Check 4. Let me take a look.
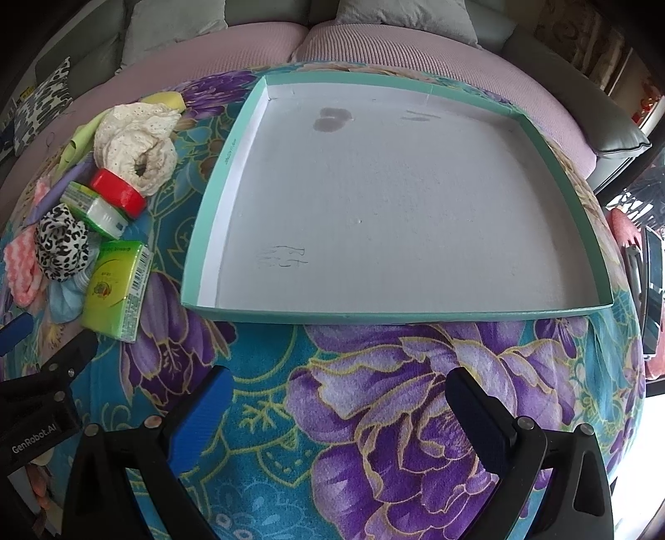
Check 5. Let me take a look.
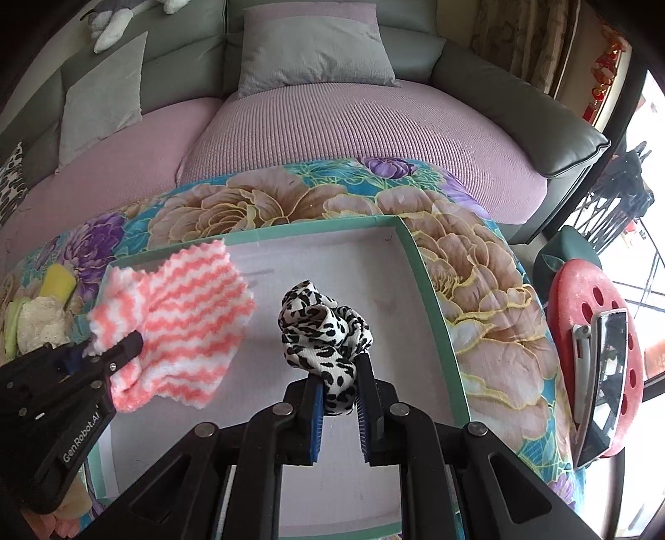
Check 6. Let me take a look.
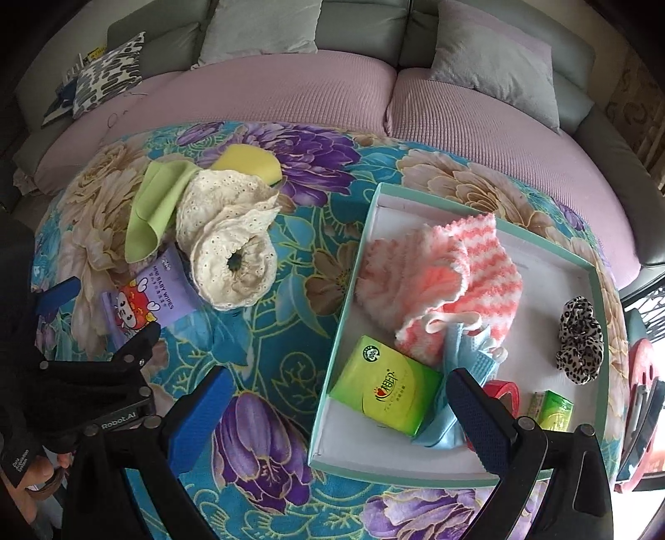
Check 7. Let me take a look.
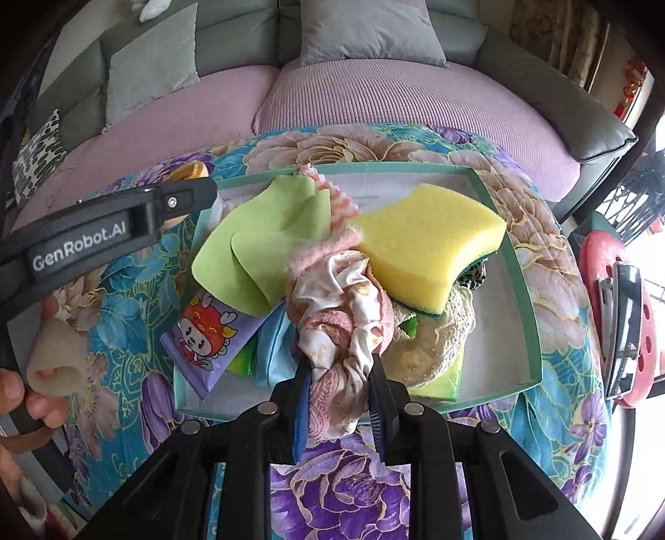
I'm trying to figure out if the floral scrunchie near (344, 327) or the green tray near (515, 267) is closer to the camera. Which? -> The floral scrunchie sits closer.
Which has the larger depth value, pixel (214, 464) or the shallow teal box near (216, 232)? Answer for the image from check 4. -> It's the shallow teal box near (216, 232).
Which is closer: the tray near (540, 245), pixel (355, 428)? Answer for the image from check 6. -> Pixel (355, 428) is closest.
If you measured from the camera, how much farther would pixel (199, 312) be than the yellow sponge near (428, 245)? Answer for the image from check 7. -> Approximately 0.032 meters.
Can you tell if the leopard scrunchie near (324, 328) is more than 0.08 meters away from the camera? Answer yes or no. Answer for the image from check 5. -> yes
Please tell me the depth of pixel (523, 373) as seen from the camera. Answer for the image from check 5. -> Close to 0.162 meters.
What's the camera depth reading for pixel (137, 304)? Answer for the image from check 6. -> The depth is 0.167 meters.
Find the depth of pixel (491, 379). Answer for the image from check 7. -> Roughly 0.177 meters.
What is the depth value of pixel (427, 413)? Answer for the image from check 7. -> I'd estimate 0.074 meters.
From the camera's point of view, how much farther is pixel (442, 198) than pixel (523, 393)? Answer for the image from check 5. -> Looks like 0.116 meters.
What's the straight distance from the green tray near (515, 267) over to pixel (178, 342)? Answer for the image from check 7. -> 0.287 meters or so.
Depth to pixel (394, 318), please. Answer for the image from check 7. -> The depth is 0.136 meters.
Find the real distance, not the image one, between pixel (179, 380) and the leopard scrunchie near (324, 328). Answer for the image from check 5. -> Approximately 0.113 meters.
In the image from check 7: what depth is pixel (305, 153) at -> Approximately 0.292 meters.
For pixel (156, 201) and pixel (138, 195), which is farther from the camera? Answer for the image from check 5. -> That would be pixel (138, 195).
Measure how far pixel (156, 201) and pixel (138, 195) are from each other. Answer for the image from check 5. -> About 0.107 meters, straight-line.
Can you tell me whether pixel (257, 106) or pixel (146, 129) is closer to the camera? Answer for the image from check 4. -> Pixel (146, 129) is closest.
